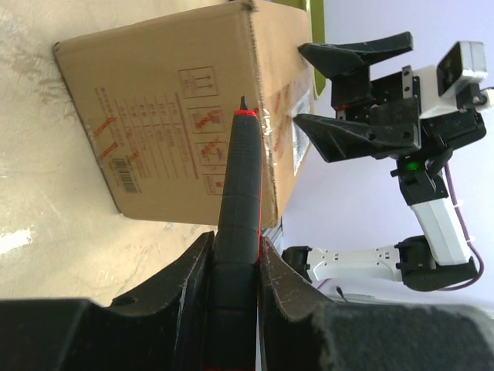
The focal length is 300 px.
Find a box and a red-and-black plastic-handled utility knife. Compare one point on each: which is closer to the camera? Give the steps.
Box: pixel (157, 85), depth: about 24.5 cm
Red-and-black plastic-handled utility knife: pixel (232, 297), depth: about 10.1 cm
Depths: 10.1 < 24.5
Closer: red-and-black plastic-handled utility knife
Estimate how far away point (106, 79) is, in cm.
25.7
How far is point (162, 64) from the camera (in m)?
0.234
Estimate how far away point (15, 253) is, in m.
0.240
